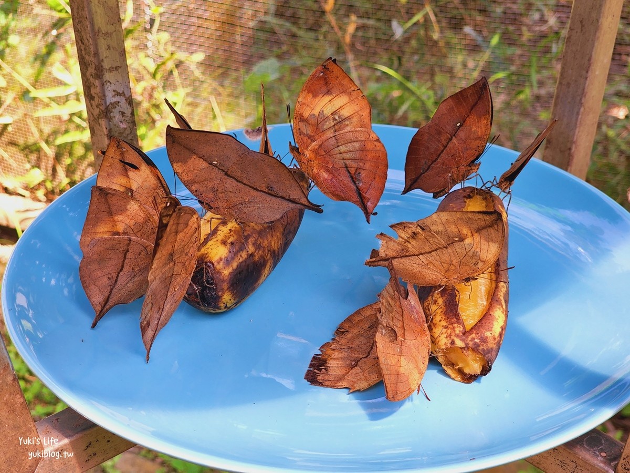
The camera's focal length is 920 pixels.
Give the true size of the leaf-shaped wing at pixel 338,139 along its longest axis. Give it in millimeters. around 75 mm
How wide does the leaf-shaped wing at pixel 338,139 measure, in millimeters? Looks like 39 mm.
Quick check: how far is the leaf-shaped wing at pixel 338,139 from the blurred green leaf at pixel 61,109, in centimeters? roughly 37.3 cm
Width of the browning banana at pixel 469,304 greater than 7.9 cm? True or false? false
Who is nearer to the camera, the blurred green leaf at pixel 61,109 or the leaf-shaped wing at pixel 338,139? The closer one is the leaf-shaped wing.
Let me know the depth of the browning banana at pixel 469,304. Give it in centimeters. Around 39.7 cm.
